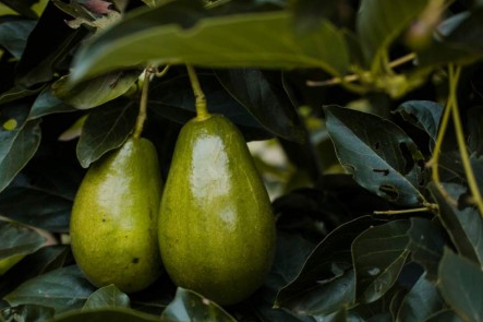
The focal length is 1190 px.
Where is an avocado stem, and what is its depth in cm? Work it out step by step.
Location: (143, 104)
Edge pixels: (137, 138), (148, 68)
Span in pixels = sqrt((148 - 137)^2 + (138 - 68)^2) = 71 px
Real span ≈ 5.3 cm
Distance from the camera = focal length * real span / span in pixels = 1190 * 5.3 / 71 = 88.8 cm
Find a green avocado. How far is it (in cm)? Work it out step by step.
Location: (215, 213)
Edge pixels: (206, 119), (224, 302)
Span in pixels = sqrt((224 - 206)^2 + (302 - 119)^2) = 184 px
Real span ≈ 13.0 cm
Distance from the camera = focal length * real span / span in pixels = 1190 * 13.0 / 184 = 84.1 cm
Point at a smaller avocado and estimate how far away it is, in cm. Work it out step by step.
Location: (119, 218)
Edge pixels: (112, 283), (131, 136)
Span in pixels = sqrt((131 - 112)^2 + (283 - 136)^2) = 148 px
Real span ≈ 10.8 cm
Distance from the camera = focal length * real span / span in pixels = 1190 * 10.8 / 148 = 86.8 cm
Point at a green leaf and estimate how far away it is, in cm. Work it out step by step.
Location: (210, 42)
Edge pixels: (77, 52), (343, 42)
Span in pixels = sqrt((343 - 77)^2 + (52 - 42)^2) = 266 px
Real span ≈ 13.4 cm
Distance from the camera = focal length * real span / span in pixels = 1190 * 13.4 / 266 = 59.9 cm
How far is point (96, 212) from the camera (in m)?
0.870
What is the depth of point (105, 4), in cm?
85.6
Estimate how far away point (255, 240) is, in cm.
83.9
